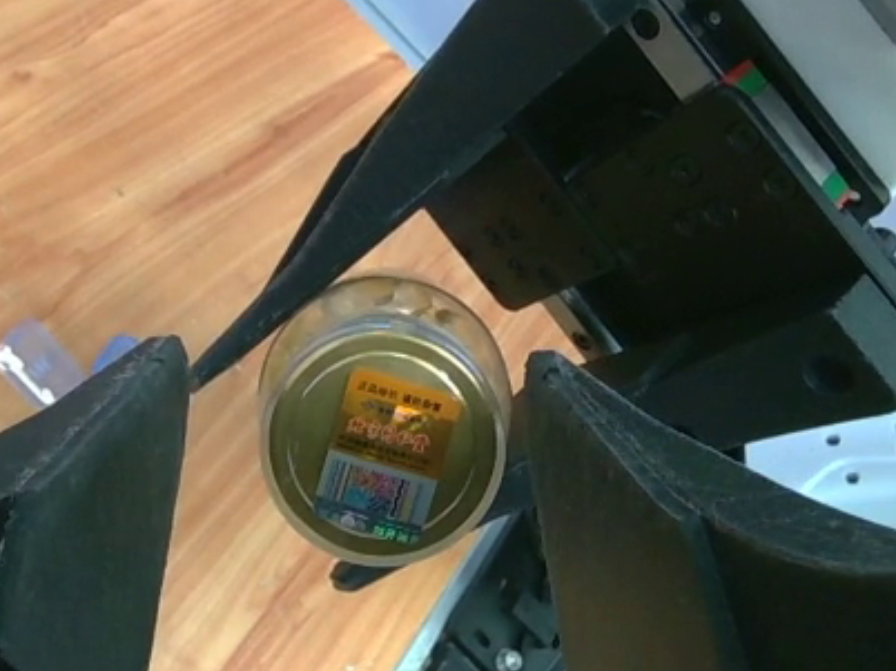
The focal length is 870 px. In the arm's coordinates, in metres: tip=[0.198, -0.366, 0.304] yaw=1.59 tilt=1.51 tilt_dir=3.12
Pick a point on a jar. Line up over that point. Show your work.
Jar: pixel (382, 380)
Spot straight below the gripper: (350, 363)
Offset right in the image ≈ 0.001 m
Offset up in the image ≈ -0.008 m
Image right, in the arm's axes = (cos(yaw), sin(yaw)) = (cos(1.59), sin(1.59)) = (-0.019, 1.000)
Image up, in the arm's axes = (-sin(yaw), cos(yaw)) = (-1.000, -0.019)
Move = offset right * image right + offset up * image up = 0.001 * (-0.019, 1.000) + (-0.008) * (-1.000, -0.019) = (0.008, 0.001) m
Goal = tip + move = (0.198, -0.366) + (0.008, 0.001) = (0.206, -0.365) m
Length of the move = sqrt(0.008^2 + 0.001^2) = 0.008 m
Already lined up (within 0.02 m)? 0.008 < 0.02, so yes
